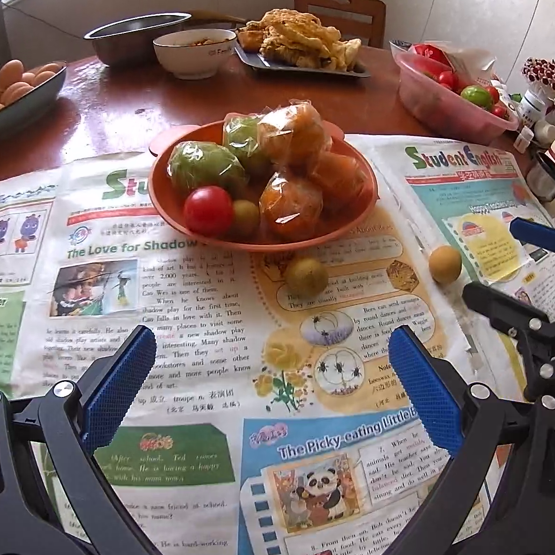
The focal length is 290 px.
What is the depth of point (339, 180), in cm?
17.2
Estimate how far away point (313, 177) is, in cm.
17.5
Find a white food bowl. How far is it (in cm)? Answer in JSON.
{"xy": [188, 60], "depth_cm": 28.6}
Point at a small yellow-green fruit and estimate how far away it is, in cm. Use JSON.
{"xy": [444, 262], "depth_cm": 16.6}
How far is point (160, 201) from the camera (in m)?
0.162
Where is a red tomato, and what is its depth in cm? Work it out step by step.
Position in the image: (206, 210)
Opposite edges: (183, 211), (233, 211)
Size in the image = 233 - 183 = 50 px
Real size: about 2.7 cm
Depth = focal length * real size / size in the image = 290 * 2.7 / 50 = 15.7 cm
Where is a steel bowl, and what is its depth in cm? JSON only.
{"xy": [120, 43], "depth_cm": 30.0}
